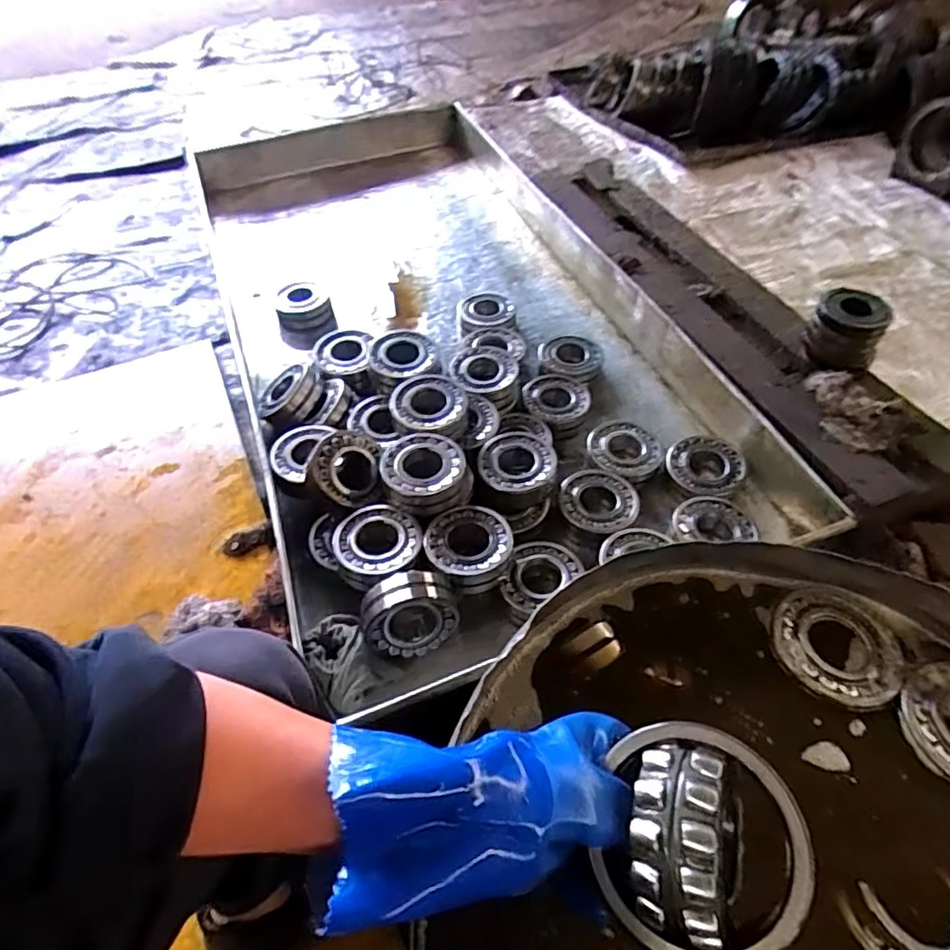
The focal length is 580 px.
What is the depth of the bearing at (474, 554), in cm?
73.9
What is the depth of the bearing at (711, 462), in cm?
84.9
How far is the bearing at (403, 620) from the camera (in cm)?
68.8
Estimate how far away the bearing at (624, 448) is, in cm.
88.2
